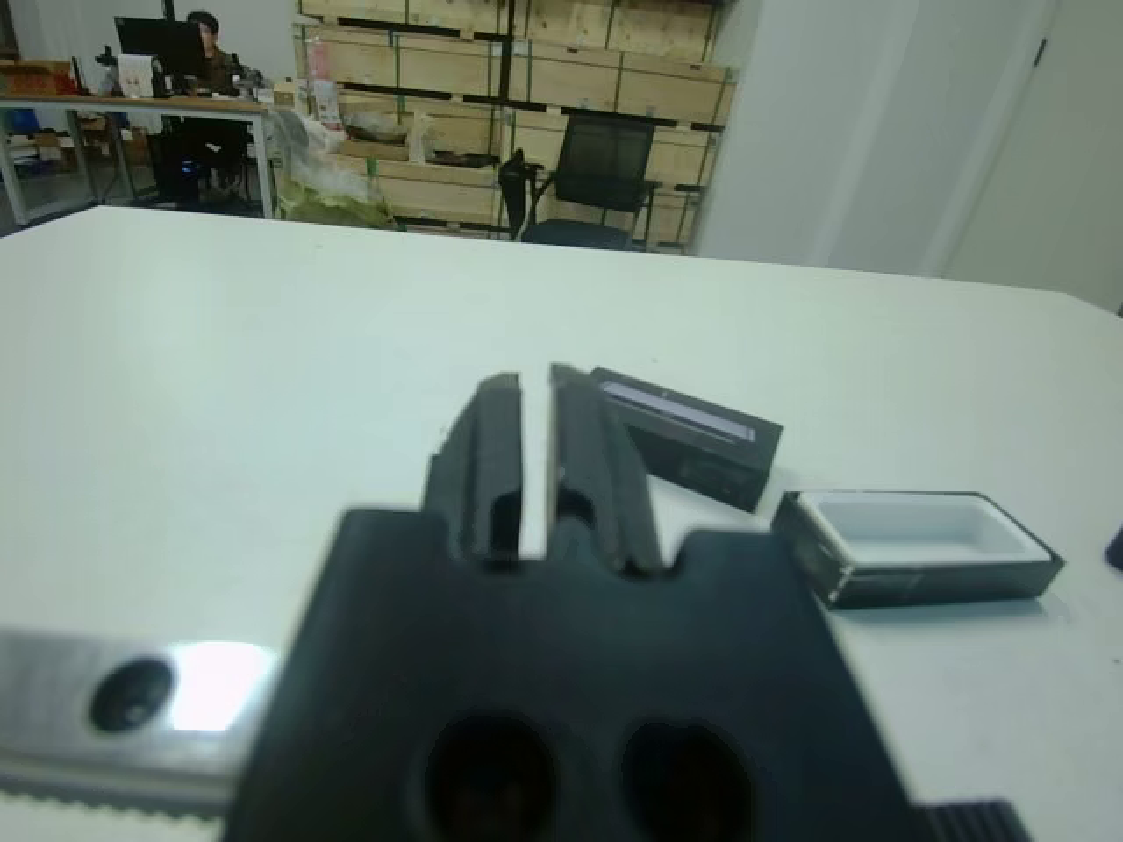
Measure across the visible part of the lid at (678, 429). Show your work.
True span ≈ 4.9 cm
Endpoints: (663, 478), (690, 396)
Apparent span = √((690 - 663)² + (478 - 396)²) = 86 px
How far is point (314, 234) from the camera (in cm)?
61.6
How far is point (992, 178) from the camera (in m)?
2.29
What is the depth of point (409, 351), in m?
0.38
